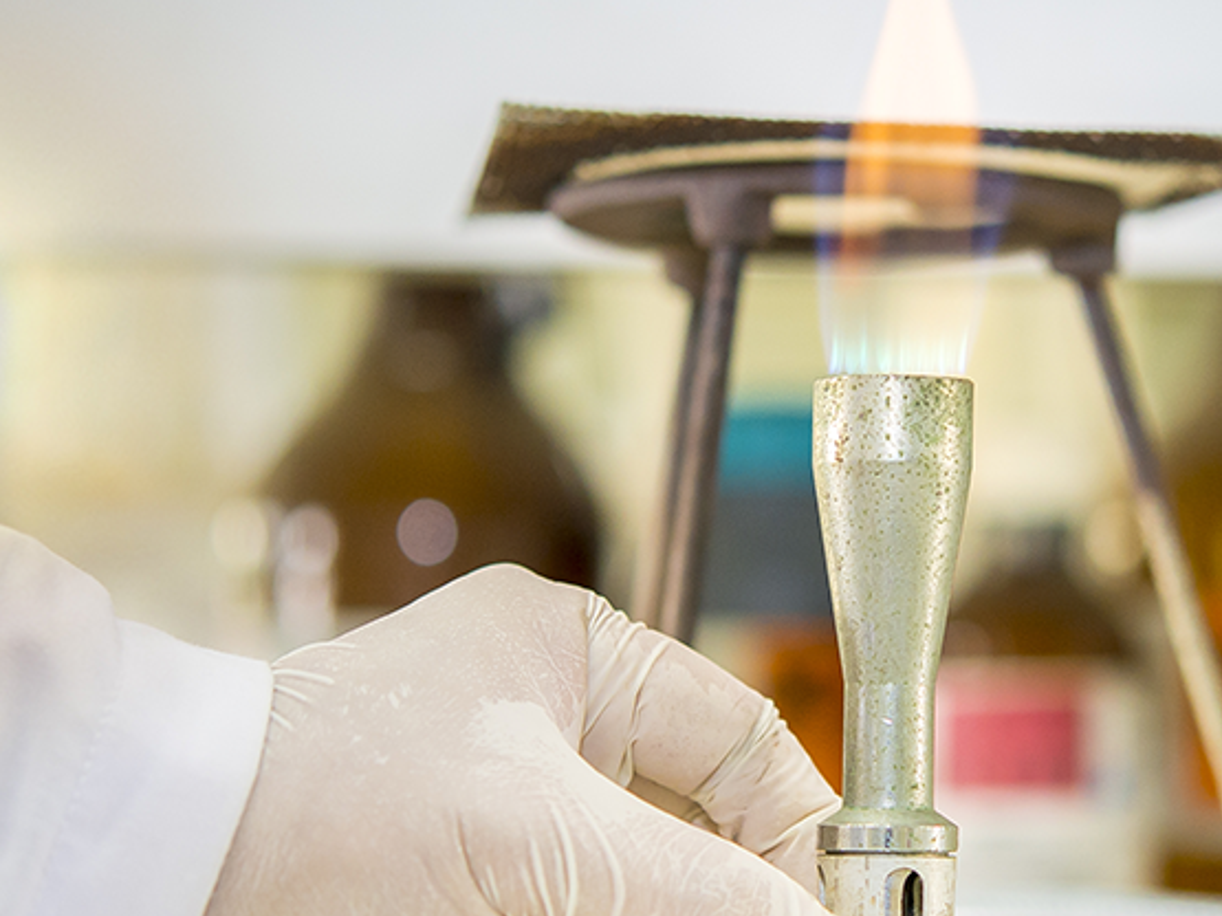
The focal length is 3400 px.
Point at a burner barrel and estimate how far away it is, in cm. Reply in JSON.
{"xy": [895, 681], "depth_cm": 60.6}
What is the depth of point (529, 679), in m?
0.607
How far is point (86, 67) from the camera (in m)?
0.921
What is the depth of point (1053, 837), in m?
1.003
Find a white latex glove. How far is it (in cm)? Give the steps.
Pixel: (518, 826)
Edge pixels: (234, 837), (835, 800)
Size in the image = √((835 - 234)² + (837 - 800)²) = 602 px
Real size ≈ 10.6 cm
Depth = focal length · real size / size in the image = 3400 · 10.6 / 602 = 59.9 cm
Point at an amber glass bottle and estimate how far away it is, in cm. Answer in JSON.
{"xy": [437, 525], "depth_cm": 104.1}
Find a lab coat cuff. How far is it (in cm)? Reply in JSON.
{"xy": [117, 886], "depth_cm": 58.7}
